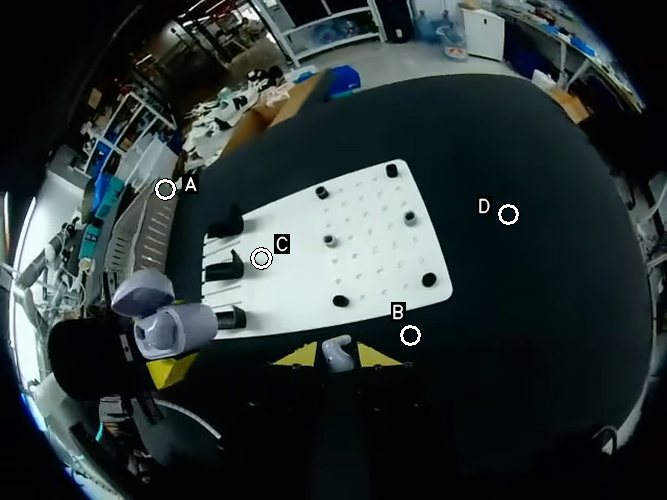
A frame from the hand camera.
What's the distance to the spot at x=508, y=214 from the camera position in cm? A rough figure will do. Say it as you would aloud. seventeen centimetres
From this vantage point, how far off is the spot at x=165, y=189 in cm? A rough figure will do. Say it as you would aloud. thirty-five centimetres
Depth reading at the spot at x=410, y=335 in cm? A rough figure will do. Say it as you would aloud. eighteen centimetres
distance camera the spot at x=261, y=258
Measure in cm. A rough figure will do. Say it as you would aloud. twenty-four centimetres
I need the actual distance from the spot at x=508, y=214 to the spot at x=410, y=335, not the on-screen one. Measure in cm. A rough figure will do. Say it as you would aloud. sixteen centimetres
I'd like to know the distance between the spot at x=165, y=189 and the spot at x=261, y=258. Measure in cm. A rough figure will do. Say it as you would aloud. thirty-four centimetres
